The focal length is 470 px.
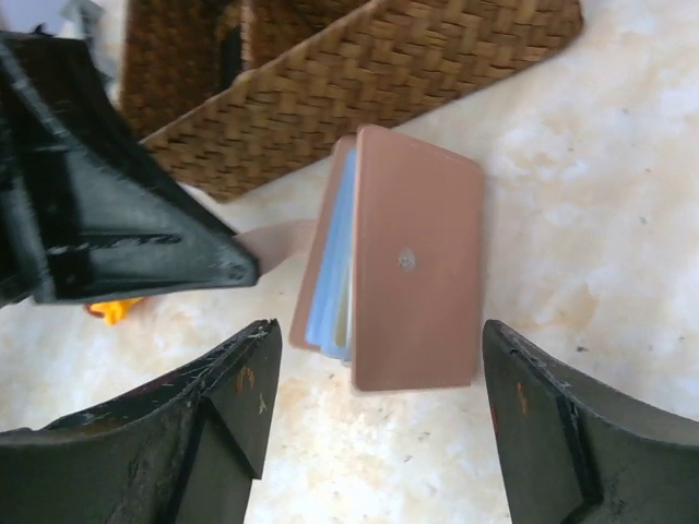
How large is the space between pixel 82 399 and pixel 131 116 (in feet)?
0.734

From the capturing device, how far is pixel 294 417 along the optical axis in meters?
0.266

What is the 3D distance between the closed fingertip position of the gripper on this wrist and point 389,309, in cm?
3.8

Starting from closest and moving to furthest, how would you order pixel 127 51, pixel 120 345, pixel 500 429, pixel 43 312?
pixel 500 429
pixel 127 51
pixel 120 345
pixel 43 312

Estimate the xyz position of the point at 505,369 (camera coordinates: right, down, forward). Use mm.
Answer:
(40, 28, 119)

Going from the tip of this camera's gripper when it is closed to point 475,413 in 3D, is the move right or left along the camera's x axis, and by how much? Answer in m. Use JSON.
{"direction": "right", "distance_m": 0.048}

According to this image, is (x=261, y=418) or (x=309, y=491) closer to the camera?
(x=261, y=418)

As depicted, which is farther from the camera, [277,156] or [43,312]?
[43,312]

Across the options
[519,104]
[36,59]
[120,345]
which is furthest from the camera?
[120,345]

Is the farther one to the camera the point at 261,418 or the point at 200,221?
the point at 200,221

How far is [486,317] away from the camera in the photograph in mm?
219

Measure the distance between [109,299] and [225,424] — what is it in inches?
4.88

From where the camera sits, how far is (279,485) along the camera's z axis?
0.851ft

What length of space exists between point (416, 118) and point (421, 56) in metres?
0.049

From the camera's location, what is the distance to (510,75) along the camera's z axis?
244mm

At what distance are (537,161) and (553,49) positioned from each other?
57mm

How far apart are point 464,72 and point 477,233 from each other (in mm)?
84

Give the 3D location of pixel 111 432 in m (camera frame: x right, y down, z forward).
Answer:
(-0.032, 0.023, 0.067)

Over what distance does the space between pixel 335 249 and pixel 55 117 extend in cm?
11.5

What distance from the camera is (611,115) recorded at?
0.687ft

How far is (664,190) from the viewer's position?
189 millimetres

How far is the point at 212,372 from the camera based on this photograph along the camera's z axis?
102 millimetres

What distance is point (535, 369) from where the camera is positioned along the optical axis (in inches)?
3.90

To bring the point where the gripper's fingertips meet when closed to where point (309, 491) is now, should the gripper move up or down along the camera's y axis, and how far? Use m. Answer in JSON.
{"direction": "down", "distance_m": 0.099}

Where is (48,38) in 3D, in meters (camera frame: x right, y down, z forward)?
(-0.113, -0.084, 0.187)

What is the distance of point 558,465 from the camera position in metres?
0.082

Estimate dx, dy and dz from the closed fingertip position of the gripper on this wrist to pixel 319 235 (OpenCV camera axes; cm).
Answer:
(-2.3, -3.4, 7.1)
